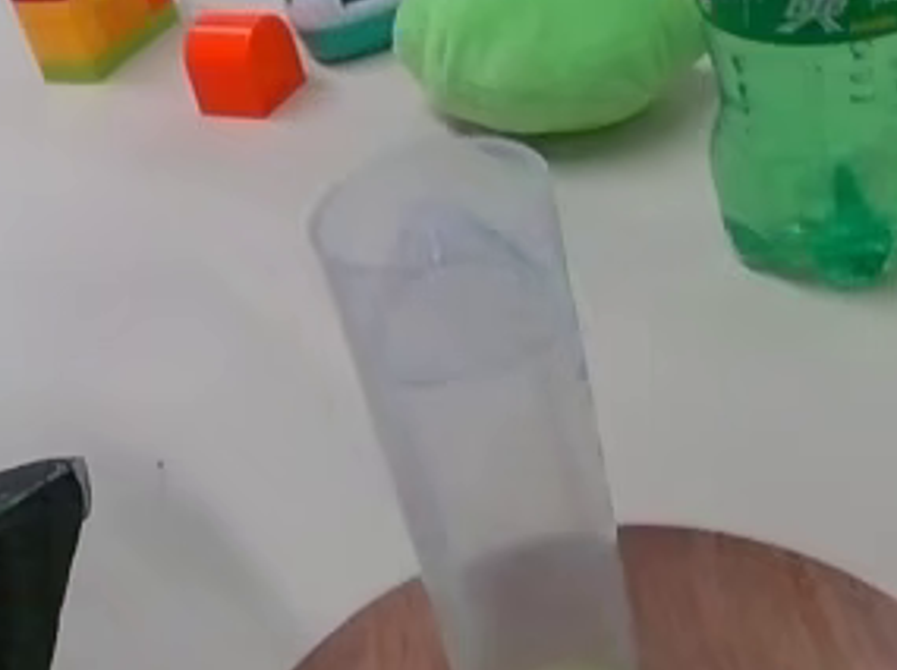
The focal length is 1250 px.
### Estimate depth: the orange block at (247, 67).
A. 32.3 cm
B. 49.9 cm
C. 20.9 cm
B

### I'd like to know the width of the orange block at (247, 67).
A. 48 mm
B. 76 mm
A

